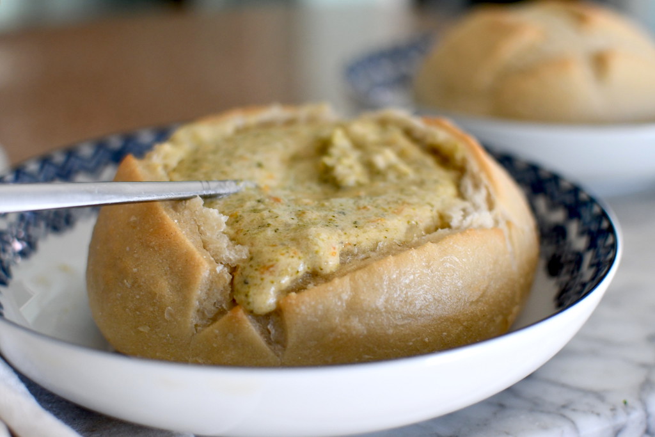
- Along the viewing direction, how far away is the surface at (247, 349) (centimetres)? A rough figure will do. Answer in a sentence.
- The range from the camera to the surface at (247, 349) is 27 centimetres.
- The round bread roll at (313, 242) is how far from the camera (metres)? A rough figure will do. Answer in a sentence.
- The range from the camera to the round bread roll at (313, 242) is 0.27 metres.
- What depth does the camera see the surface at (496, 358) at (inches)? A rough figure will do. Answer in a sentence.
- From the lens, the surface at (496, 358) is about 10 inches away.
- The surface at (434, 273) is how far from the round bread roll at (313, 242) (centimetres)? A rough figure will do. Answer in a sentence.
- Taking depth into account, the round bread roll at (313, 242) and the surface at (434, 273) are 4 centimetres apart.
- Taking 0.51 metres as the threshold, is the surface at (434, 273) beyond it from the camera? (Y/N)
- N
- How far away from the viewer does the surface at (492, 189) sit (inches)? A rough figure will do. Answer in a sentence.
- The surface at (492, 189) sits 12 inches from the camera.
